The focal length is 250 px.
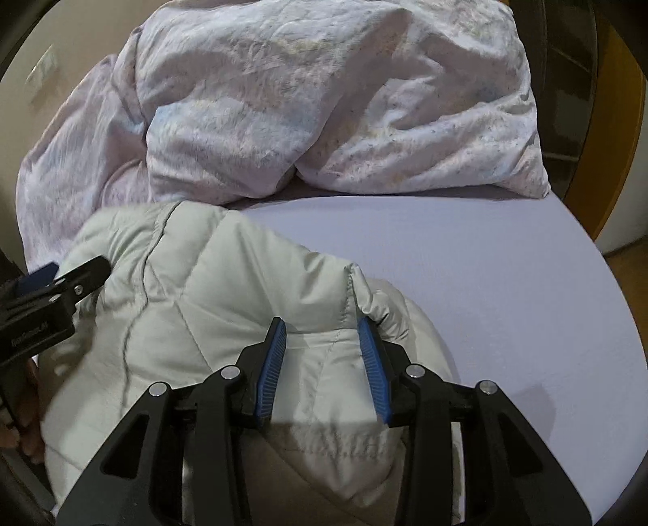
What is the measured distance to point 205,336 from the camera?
0.344 ft

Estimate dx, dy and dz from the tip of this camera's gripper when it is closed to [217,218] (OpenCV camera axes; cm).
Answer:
(-6.0, -6.3, 0.0)

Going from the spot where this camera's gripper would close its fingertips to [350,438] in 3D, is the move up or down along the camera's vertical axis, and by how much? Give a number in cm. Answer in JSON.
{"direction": "down", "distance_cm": 2.8}

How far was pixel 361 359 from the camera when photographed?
106mm

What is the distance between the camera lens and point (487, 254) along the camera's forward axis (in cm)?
21.0

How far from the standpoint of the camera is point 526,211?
243 millimetres

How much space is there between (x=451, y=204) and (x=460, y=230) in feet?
0.15

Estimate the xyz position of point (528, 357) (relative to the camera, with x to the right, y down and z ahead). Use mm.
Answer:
(163, 73, 140)

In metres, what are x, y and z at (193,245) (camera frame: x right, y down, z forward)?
(-0.069, -0.011, 0.121)

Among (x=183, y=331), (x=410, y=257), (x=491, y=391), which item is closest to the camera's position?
(x=491, y=391)

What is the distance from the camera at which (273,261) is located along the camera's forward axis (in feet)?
0.39

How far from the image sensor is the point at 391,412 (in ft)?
0.20

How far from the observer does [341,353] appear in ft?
0.36

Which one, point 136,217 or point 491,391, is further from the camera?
point 136,217

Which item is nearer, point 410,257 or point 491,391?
point 491,391

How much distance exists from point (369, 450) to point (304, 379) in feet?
0.14

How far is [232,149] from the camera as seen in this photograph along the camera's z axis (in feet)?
0.80

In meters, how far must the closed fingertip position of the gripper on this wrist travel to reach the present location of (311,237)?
0.14

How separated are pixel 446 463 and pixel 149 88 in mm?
426

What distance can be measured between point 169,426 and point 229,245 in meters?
0.09

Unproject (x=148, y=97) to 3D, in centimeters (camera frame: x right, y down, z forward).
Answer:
(-24.2, -23.1, 22.0)

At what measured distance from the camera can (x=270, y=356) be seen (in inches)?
3.38

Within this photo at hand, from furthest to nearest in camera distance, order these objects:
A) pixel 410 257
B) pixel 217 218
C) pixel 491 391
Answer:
pixel 410 257, pixel 217 218, pixel 491 391

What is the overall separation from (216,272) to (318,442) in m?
0.09

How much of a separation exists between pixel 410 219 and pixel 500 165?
0.14 metres

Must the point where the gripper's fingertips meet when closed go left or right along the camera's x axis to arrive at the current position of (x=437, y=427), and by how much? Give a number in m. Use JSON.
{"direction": "right", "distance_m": 0.029}

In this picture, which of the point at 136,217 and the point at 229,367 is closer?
the point at 229,367
